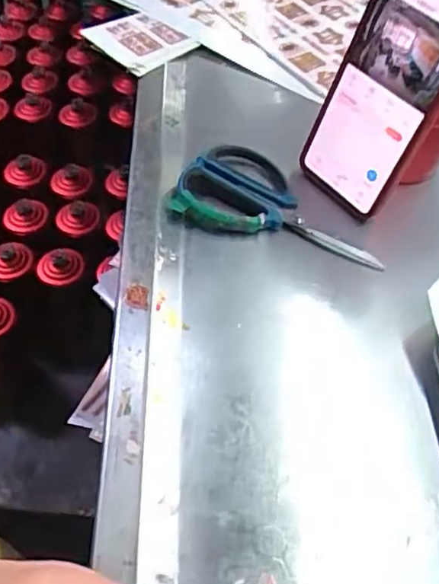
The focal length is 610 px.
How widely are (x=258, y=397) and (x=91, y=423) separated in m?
0.307

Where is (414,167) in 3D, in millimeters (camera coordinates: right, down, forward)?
(157, -101, 505)

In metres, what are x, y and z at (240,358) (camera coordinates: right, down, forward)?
(0.013, 0.043, 0.401)

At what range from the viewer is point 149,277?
0.424 meters

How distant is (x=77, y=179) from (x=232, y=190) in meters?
0.674

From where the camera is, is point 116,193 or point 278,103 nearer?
point 278,103

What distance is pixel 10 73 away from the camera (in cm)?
127.8

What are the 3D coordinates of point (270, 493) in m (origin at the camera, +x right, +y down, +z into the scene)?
(0.028, 0.114, 0.348)

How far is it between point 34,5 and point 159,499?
1.453 metres

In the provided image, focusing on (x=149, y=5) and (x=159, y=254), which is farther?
(x=149, y=5)

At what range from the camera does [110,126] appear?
1209mm

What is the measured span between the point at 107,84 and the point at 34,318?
53.6 cm

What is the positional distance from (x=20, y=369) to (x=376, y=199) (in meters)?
0.729

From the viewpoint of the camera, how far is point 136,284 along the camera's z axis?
41.4 cm

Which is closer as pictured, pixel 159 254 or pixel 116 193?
pixel 159 254

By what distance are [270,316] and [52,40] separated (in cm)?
118.2

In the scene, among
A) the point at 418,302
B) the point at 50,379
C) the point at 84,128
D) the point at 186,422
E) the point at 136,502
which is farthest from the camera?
the point at 84,128

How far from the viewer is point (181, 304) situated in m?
0.420

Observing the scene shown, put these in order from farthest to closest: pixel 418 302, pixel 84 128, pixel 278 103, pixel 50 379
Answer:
pixel 84 128
pixel 50 379
pixel 278 103
pixel 418 302

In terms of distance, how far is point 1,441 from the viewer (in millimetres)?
969

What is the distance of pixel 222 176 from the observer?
0.489 m

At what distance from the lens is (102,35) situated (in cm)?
58.4

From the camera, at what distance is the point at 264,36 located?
2.098ft
